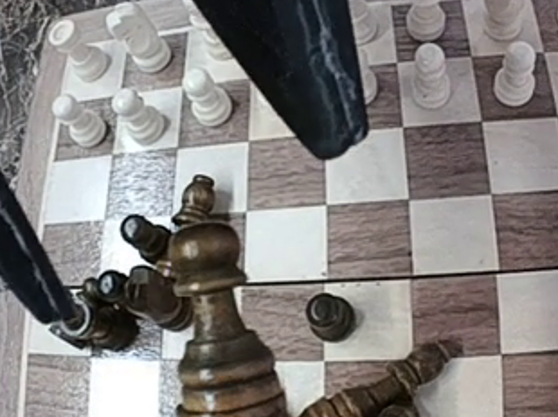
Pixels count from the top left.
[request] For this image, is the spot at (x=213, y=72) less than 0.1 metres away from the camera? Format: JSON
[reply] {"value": false}
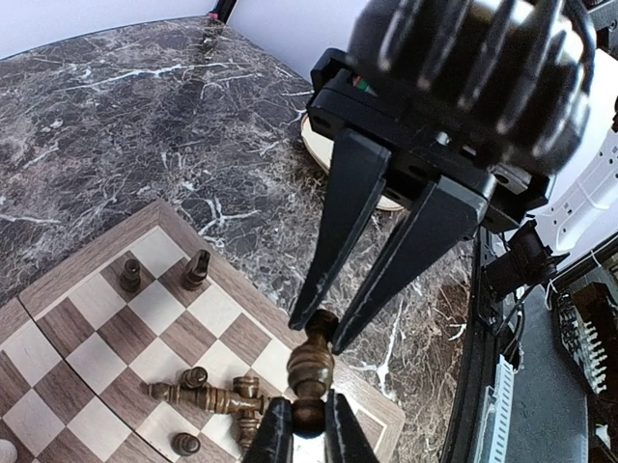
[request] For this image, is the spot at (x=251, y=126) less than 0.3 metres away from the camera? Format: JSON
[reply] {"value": false}
